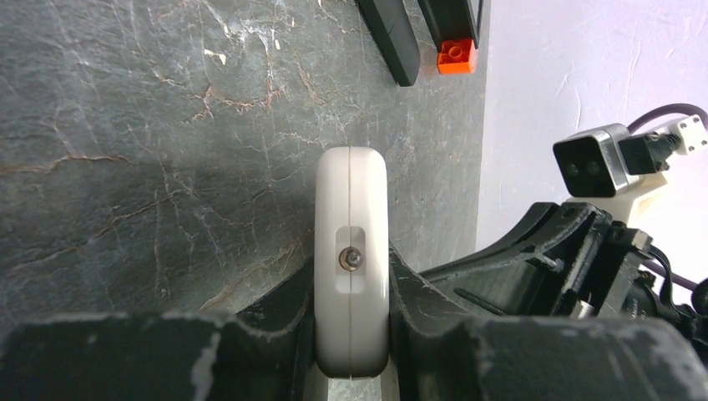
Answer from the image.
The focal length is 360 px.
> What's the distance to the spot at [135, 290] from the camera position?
10.1 centimeters
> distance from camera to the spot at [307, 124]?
16.9 centimeters
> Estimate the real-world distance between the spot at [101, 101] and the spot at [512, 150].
71.4 centimeters
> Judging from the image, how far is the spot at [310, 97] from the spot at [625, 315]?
20.1 centimeters
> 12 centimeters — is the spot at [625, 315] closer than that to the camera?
No
